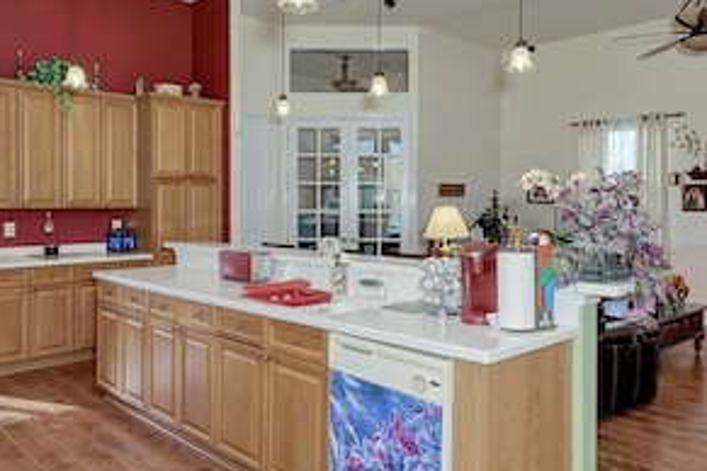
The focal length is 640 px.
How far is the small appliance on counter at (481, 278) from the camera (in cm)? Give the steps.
Edges: (479, 243), (477, 325)
Actual span ≈ 32.7 cm
Span in pixels = sqrt((479 - 477)^2 + (325 - 243)^2) = 82 px
Depth = focal length * actual span / span in pixels = 640 * 32.7 / 82 = 255.2 cm
